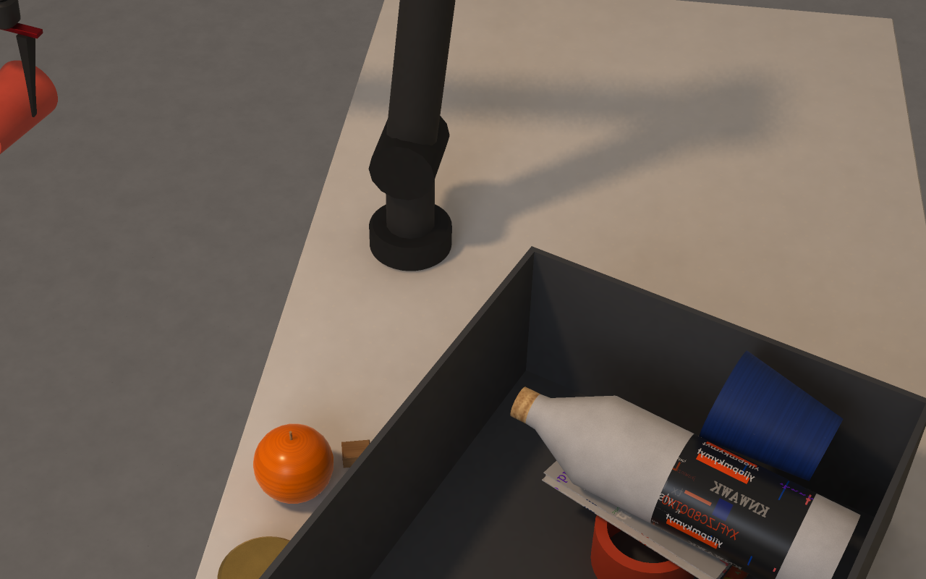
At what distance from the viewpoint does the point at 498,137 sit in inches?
70.31

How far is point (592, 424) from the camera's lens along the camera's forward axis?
1227 mm

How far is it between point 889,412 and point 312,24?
2575 mm

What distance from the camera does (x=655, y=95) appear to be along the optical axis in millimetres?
1858

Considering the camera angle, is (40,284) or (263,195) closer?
(40,284)

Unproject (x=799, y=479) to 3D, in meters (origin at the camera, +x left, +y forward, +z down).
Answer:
(-0.328, 1.374, 0.185)

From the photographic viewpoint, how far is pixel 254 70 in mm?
3438

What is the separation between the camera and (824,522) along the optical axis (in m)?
1.173

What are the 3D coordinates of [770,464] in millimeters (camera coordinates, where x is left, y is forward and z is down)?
(-269, 1231, 153)

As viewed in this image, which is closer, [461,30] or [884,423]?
[884,423]

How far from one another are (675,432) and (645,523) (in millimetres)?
92

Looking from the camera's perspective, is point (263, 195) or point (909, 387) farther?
point (263, 195)

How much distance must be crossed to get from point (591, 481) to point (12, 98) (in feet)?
2.686

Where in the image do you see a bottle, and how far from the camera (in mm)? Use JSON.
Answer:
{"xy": [691, 486], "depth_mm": 1196}

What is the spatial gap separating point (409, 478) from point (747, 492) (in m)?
0.306

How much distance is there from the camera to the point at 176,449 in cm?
255.9

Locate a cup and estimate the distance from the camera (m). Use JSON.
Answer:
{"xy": [770, 420], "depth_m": 1.209}

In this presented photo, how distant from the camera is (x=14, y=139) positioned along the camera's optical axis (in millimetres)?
1604

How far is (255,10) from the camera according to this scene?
143.10 inches
